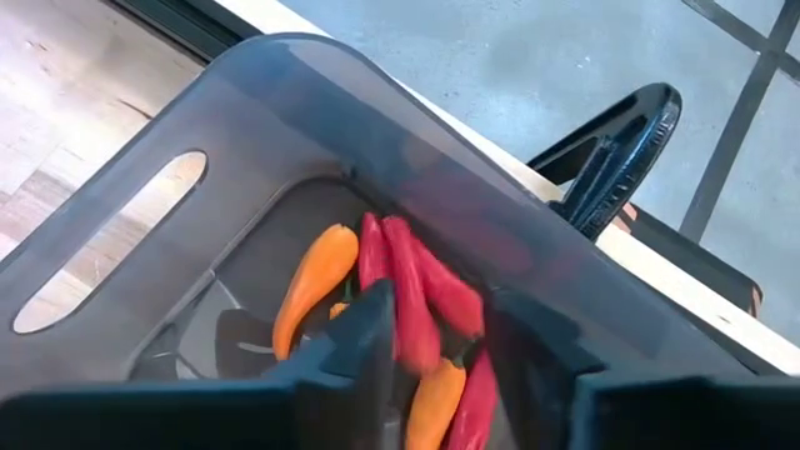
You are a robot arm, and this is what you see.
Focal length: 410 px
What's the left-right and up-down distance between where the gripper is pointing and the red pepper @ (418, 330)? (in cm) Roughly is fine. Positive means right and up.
-1, -3
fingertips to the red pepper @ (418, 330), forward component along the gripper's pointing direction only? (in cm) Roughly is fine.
3
